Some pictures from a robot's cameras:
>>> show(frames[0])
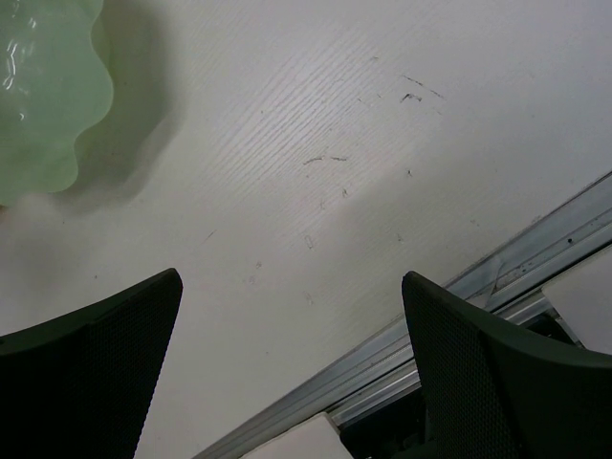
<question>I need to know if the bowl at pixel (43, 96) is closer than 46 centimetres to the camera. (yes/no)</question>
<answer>yes</answer>
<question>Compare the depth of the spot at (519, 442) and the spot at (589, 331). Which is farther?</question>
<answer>spot at (589, 331)</answer>
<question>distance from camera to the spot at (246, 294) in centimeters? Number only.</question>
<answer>33.4</answer>
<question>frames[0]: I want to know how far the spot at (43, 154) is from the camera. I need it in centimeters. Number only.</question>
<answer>35.4</answer>
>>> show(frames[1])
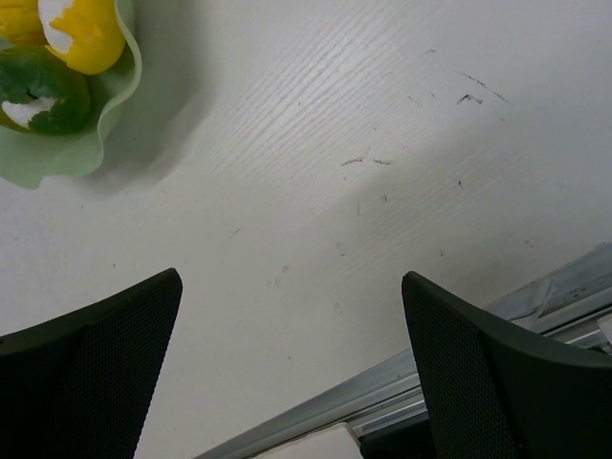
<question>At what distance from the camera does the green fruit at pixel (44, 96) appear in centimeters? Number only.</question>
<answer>28.6</answer>
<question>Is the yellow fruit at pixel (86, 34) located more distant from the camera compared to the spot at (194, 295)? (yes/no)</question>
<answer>no</answer>
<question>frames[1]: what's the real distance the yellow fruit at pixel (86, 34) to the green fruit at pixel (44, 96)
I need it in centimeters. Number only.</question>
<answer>6.2</answer>
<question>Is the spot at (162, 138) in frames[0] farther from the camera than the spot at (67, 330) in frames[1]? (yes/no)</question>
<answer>yes</answer>
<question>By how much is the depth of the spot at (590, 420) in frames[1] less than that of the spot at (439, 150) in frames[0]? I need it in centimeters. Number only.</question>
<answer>21.5</answer>
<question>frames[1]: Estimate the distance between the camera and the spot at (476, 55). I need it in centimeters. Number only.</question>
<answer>23.2</answer>
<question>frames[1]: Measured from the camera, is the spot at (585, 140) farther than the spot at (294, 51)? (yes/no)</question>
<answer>no</answer>
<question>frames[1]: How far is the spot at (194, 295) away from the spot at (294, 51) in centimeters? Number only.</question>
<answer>22.3</answer>
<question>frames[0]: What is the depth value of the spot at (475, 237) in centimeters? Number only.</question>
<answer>27.3</answer>
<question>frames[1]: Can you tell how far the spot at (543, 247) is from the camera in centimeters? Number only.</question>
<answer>24.3</answer>
